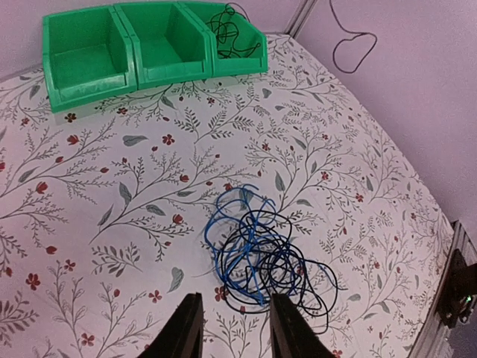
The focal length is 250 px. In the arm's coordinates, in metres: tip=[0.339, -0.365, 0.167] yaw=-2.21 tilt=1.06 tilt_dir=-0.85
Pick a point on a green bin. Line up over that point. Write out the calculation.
Green bin: at (88, 55)
Going straight down, the gripper lands at: (179, 313)
Error right in the image ≈ -0.213 m
Error up in the image ≈ 0.354 m
Image right, in the arm's axes = (cos(yaw), sin(yaw)) = (cos(-2.21), sin(-2.21)) = (-0.597, -0.803)
Image up, in the arm's axes = (-sin(yaw), cos(yaw)) = (0.803, -0.597)
Move = error right * image right + error up * image up = -0.213 * (-0.597, -0.803) + 0.354 * (0.803, -0.597) = (0.411, -0.040) m
Target = tip + move = (0.339, -0.365) + (0.411, -0.040) = (0.750, -0.405) m
Length of the move = sqrt(0.411^2 + (-0.040)^2) = 0.413 m
Lined up before the move (within 0.02 m)? 0.413 >= 0.02, so no
